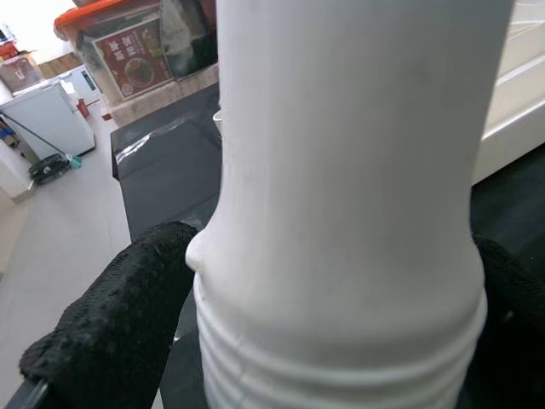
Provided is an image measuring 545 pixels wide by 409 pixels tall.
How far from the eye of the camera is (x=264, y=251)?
0.185ft

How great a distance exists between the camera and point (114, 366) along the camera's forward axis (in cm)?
5.6

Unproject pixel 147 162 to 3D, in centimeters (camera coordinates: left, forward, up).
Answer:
(19.8, 54.7, 6.8)

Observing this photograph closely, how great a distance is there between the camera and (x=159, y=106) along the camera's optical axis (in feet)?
3.624

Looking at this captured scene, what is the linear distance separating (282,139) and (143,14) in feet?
3.835

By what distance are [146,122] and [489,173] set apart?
68.7cm

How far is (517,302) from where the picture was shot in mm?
61

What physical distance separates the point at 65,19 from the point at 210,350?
1173mm

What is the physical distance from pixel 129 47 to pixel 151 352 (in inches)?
45.75

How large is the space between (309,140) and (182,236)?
4.4cm

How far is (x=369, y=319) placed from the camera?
0.176 feet

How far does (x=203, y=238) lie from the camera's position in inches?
2.61

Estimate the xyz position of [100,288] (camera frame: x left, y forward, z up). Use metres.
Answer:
(0.031, 0.062, -0.015)

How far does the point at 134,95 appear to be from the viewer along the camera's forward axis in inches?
43.06

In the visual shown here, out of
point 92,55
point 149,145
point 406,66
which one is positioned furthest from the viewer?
point 92,55

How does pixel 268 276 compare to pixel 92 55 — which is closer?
pixel 268 276

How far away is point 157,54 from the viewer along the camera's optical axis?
1.068m

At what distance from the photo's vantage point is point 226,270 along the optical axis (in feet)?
0.196

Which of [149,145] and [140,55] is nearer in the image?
[149,145]

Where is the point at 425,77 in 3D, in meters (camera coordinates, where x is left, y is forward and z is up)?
(-0.021, 0.049, 0.018)

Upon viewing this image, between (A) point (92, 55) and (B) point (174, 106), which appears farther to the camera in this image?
(A) point (92, 55)

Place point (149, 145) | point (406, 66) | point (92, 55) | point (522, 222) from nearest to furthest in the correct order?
point (406, 66)
point (522, 222)
point (149, 145)
point (92, 55)

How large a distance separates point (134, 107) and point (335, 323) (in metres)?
1.159
